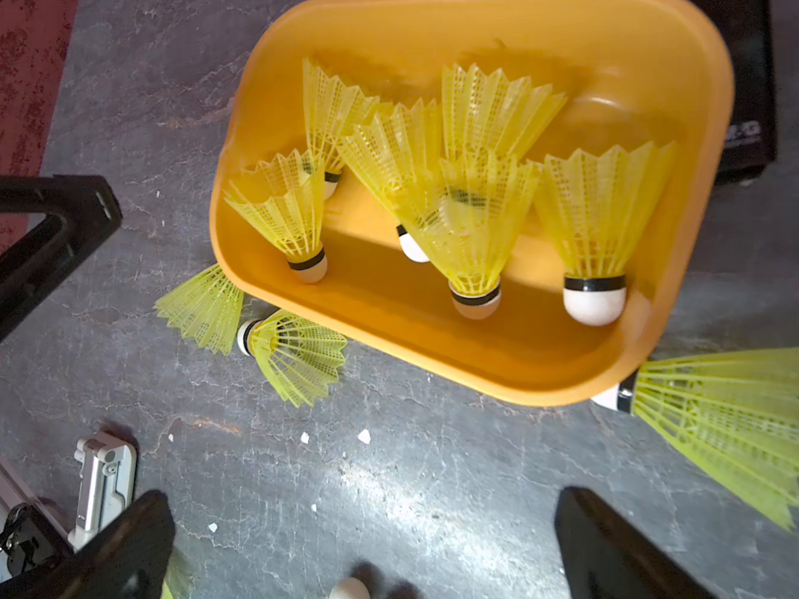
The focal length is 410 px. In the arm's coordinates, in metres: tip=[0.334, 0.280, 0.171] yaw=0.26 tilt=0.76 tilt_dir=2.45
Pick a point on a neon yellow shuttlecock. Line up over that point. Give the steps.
Neon yellow shuttlecock: at (600, 194)
Going straight down, the gripper lands at: (496, 415)
Offset right in the image ~ 0.056 m
Offset up in the image ~ 0.096 m
Image right, in the arm's axes = (cos(yaw), sin(yaw)) = (cos(0.26), sin(0.26)) = (0.966, 0.257)
Image up, in the arm's axes = (-sin(yaw), cos(yaw)) = (-0.257, 0.966)
Move = offset right * image right + offset up * image up = 0.056 * (0.966, 0.257) + 0.096 * (-0.257, 0.966) = (0.029, 0.107) m
Target = tip + move = (0.334, 0.280) + (0.029, 0.107) = (0.363, 0.387) m
Distance to move = sqrt(0.029**2 + 0.107**2) = 0.111 m
Lined up already (within 0.02 m)? 0.111 >= 0.02, so no
